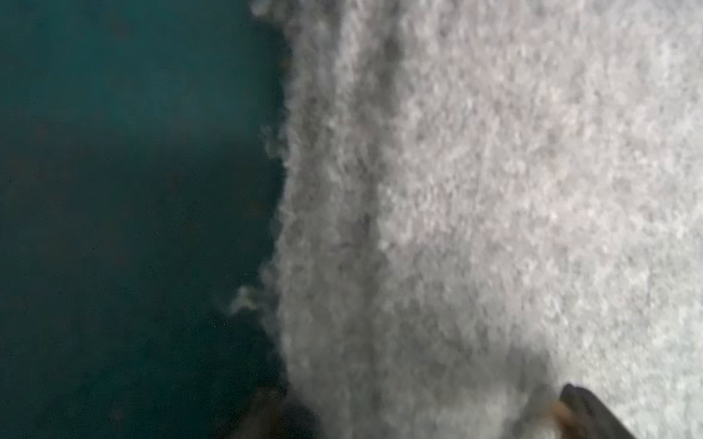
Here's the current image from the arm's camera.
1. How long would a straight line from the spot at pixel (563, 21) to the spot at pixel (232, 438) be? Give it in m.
0.102 meters.
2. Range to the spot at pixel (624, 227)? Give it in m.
0.090 meters.
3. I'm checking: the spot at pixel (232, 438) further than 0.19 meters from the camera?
No.
